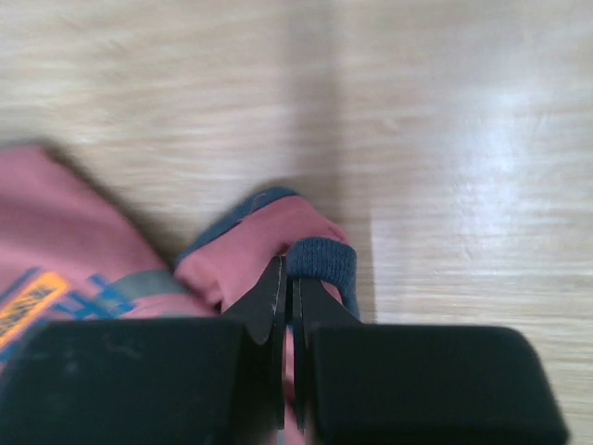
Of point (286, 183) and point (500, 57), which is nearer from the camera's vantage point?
point (500, 57)

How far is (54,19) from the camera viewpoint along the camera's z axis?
16.6 cm

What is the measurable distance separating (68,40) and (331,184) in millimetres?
141

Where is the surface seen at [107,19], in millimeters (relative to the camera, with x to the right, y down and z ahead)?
(-85, -91, 161)

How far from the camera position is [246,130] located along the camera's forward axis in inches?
6.65

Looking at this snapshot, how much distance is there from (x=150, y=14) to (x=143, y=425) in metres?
0.174

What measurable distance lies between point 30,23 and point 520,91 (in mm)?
219

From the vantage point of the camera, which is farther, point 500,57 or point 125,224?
point 125,224

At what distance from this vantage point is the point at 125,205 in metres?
0.201

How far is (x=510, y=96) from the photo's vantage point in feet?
0.462

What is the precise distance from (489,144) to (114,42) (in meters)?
0.172

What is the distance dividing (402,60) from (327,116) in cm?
3.7

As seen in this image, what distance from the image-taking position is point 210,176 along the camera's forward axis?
0.599ft

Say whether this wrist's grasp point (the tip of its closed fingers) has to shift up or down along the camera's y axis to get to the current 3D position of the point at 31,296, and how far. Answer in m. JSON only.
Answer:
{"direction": "down", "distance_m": 0.019}

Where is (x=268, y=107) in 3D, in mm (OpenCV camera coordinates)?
(-13, -52, 162)

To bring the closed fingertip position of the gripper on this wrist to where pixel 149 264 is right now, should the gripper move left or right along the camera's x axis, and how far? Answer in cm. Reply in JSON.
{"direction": "left", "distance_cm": 7.5}

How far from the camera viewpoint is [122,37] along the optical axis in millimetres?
163

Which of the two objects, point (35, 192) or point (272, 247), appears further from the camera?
point (35, 192)

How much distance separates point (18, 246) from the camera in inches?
6.96

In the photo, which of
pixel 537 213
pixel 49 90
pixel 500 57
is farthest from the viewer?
pixel 49 90

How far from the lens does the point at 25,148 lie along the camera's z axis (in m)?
0.187

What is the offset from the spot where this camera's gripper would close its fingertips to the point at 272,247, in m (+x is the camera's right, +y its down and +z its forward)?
(-0.008, -0.007, 0.013)

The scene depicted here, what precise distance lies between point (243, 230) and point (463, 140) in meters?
0.104

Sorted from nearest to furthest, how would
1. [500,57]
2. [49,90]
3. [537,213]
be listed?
1. [500,57]
2. [537,213]
3. [49,90]

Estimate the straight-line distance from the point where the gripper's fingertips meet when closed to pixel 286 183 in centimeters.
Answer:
4.5

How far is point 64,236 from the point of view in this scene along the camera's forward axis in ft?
0.598

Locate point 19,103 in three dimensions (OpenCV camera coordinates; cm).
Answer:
(-14.6, -6.2, 18.8)
